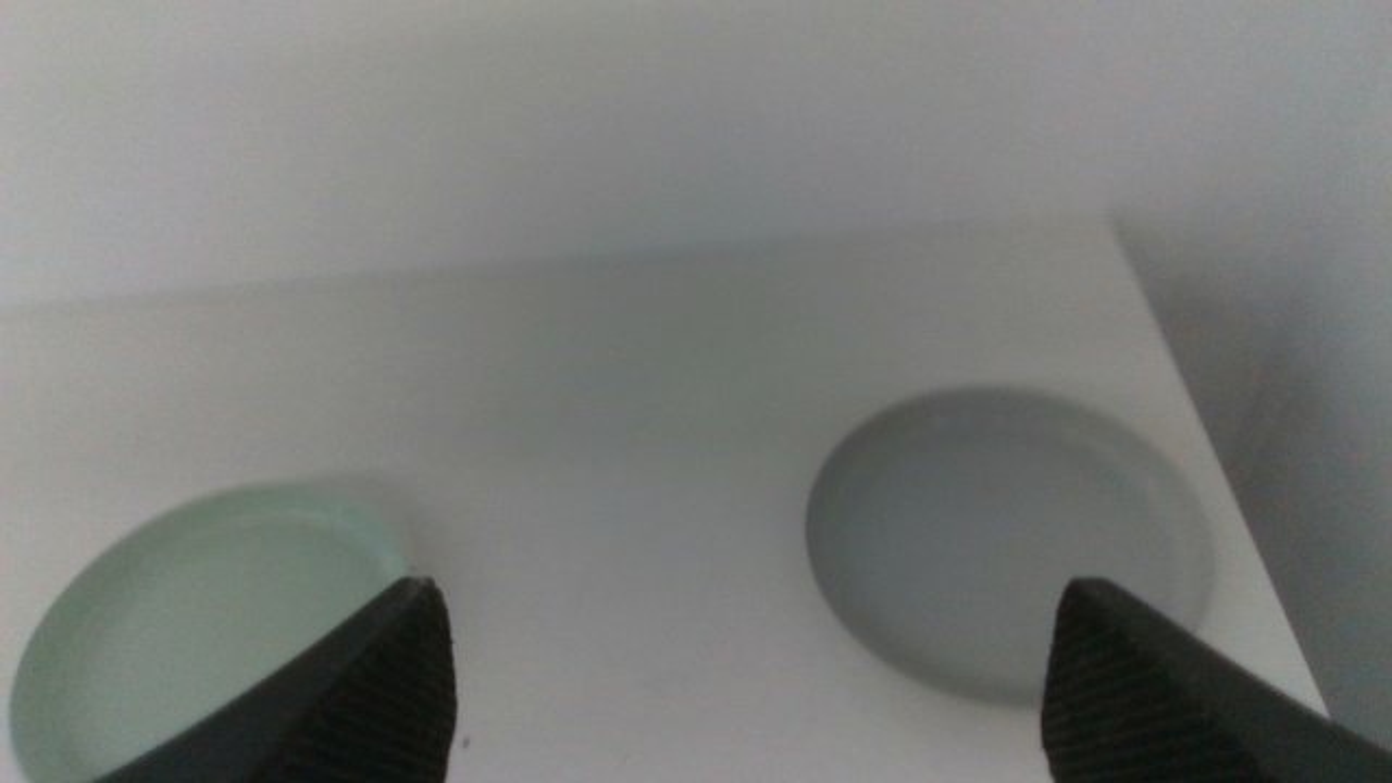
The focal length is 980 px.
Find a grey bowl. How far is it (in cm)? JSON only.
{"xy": [1012, 540], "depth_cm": 47.8}
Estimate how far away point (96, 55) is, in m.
0.571
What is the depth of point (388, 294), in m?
0.661
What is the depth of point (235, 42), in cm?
56.5
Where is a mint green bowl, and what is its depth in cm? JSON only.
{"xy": [207, 620], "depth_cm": 49.8}
